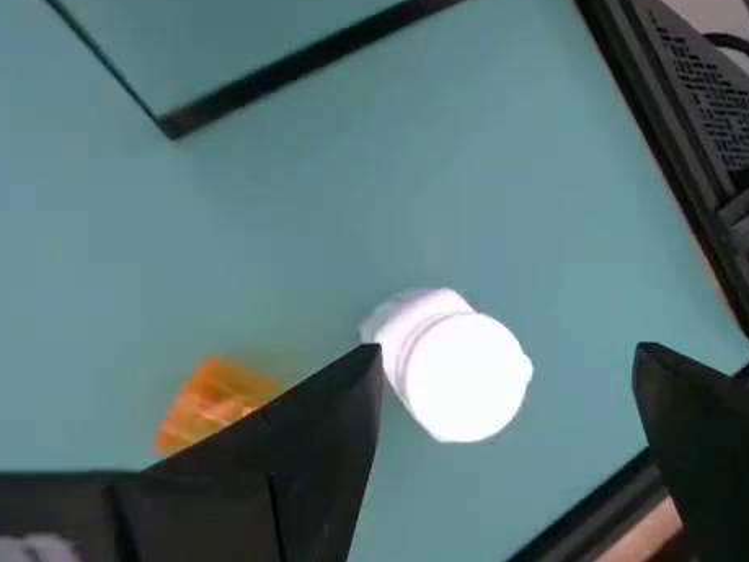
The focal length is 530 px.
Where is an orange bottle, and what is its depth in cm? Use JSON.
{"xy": [211, 404], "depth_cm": 18.9}
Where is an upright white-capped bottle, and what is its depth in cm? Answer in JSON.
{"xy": [457, 368], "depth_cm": 15.8}
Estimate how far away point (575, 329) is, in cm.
26.2
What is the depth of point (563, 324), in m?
0.261
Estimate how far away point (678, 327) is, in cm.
27.9
